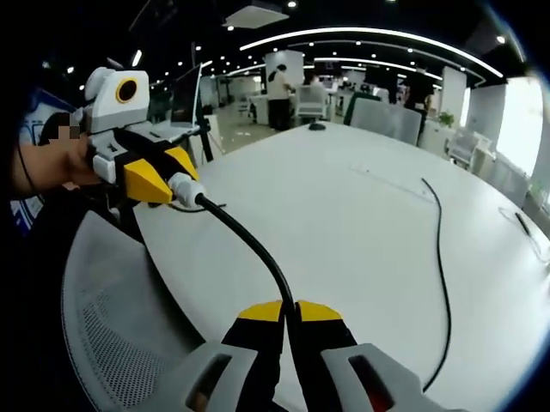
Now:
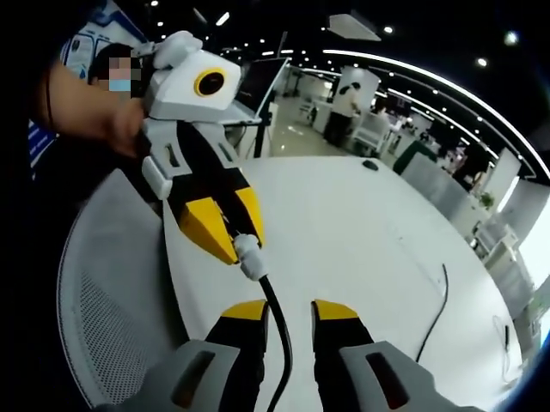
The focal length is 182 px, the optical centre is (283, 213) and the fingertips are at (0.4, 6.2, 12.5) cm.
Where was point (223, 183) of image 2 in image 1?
[155, 150]
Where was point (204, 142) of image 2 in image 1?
[136, 134]
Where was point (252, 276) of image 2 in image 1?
[187, 201]
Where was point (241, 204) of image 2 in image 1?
[171, 157]
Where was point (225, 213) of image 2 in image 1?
[158, 167]
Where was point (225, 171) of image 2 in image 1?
[155, 144]
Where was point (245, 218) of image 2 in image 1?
[176, 166]
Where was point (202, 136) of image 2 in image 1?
[134, 132]
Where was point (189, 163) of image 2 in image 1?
[125, 147]
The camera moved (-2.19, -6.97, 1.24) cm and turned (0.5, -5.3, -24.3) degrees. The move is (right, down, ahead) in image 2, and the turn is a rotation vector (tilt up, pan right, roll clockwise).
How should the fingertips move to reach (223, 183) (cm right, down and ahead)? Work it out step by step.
Same point in image 1: (155, 150)
Lens distortion: too large to triangulate
Depth ≈ 13.9 cm
Right of the camera ≈ -4.8 cm
Down from the camera ≈ -2.4 cm
From the fingertips = (right, down, depth) − fingertips = (-4.8, -2.4, 13.9) − (0.4, 6.2, 12.5) = (-5.2, -8.6, 1.4) cm
Between the fingers? no
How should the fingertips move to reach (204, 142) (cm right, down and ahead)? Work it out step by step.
Same point in image 1: (136, 134)
Lens distortion: too large to triangulate
Depth ≈ 14.1 cm
Right of the camera ≈ -7.0 cm
Down from the camera ≈ -6.3 cm
From the fingertips = (right, down, depth) − fingertips = (-7.0, -6.3, 14.1) − (0.4, 6.2, 12.5) = (-7.4, -12.5, 1.6) cm
Between the fingers? no
